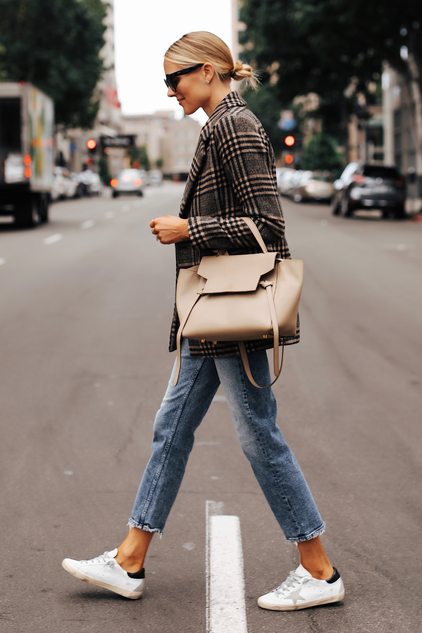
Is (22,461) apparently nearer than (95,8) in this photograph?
Yes

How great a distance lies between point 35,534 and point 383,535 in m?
1.45

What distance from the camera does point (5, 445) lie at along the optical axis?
4.69m

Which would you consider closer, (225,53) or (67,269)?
(225,53)

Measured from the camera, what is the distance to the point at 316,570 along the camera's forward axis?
2.88 m

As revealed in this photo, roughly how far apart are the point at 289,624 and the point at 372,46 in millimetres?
26058

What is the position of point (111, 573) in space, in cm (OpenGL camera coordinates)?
(-34, -88, -288)

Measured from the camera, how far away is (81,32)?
4331 centimetres

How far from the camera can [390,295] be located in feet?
33.9

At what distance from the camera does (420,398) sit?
18.7 feet

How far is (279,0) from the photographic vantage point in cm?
3238

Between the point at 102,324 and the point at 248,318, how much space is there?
5.98 m

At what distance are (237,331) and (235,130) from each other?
620mm

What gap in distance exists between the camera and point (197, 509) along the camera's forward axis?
378cm

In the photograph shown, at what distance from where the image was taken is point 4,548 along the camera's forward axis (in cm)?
332

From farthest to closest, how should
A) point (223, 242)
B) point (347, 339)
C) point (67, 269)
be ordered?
point (67, 269)
point (347, 339)
point (223, 242)

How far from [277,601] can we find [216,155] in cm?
151

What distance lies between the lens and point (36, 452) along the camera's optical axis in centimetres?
455

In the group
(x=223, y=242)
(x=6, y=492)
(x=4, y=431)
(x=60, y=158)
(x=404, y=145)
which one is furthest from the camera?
(x=60, y=158)

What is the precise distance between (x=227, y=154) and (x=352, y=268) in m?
10.7

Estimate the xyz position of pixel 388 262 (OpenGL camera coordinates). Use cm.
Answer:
(300, 92, -1410)

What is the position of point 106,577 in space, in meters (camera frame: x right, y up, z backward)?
(-0.36, -0.90, -2.87)
